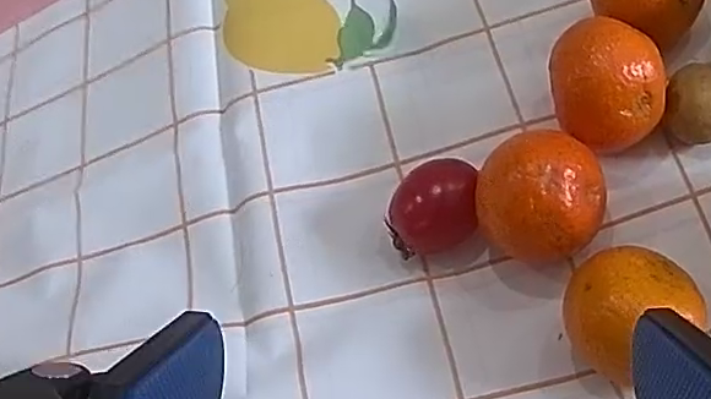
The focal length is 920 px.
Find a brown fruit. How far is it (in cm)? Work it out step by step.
Pixel: (704, 102)
Edges: (700, 63), (700, 143)
Apparent size = 143 − 63 = 80 px
True size ≈ 2.8 cm
Depth = focal length × true size / apparent size = 920 × 2.8 / 80 = 32.2 cm
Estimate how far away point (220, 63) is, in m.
0.386
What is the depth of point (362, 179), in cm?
34.0
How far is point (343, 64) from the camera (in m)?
0.373
